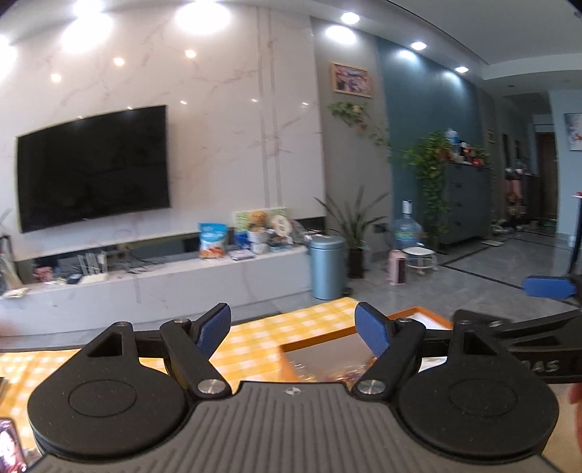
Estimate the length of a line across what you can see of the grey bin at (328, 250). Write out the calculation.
True span ~ 21.7 cm
Edges: (311, 268), (345, 267)
Span in the image = sqrt((345 - 311)**2 + (268 - 267)**2) = 34 px
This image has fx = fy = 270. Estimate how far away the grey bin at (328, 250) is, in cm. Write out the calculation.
Distance = focal length * true span / span in the image = 270 * 21.7 / 34 = 172.3 cm
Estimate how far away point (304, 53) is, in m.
1.80
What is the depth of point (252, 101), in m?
1.75
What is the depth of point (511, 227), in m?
3.04
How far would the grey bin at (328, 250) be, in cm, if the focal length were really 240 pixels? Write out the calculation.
Distance = focal length * true span / span in the image = 240 * 21.7 / 34 = 153.2 cm
